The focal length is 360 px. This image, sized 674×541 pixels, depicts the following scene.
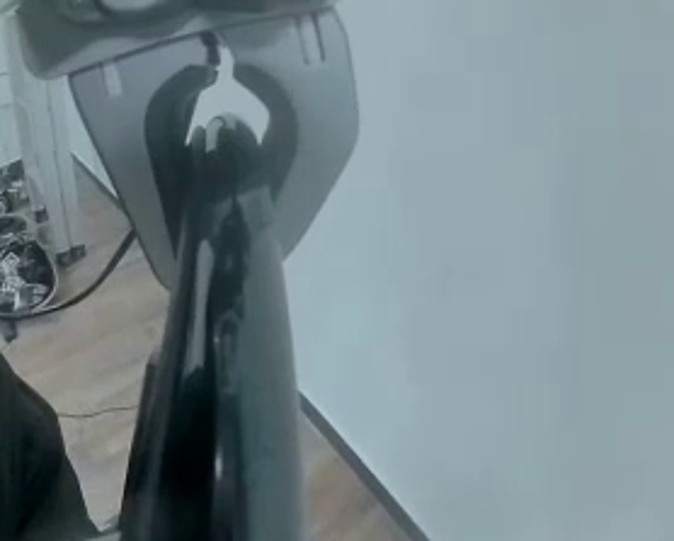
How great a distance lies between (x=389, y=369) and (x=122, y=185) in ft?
2.297

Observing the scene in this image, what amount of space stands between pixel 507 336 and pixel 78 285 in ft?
5.106

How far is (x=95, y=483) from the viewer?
0.765 metres

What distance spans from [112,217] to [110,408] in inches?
45.25

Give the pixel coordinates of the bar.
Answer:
[209,428]

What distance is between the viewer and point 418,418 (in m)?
0.728

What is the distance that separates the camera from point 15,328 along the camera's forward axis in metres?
1.048

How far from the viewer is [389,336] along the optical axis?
73.5cm

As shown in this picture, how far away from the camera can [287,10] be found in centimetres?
11.3

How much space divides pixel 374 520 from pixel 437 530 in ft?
0.547

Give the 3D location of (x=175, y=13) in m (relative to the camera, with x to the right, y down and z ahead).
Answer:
(-0.043, -0.085, 0.101)

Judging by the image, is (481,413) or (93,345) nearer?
(481,413)

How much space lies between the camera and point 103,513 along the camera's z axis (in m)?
0.717

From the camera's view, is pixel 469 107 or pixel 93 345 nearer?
pixel 469 107

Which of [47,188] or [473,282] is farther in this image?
[47,188]

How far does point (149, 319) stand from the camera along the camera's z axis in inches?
50.22

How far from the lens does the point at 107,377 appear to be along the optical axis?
1.035 meters

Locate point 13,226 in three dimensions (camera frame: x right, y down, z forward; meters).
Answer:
(-1.585, -0.311, 1.388)
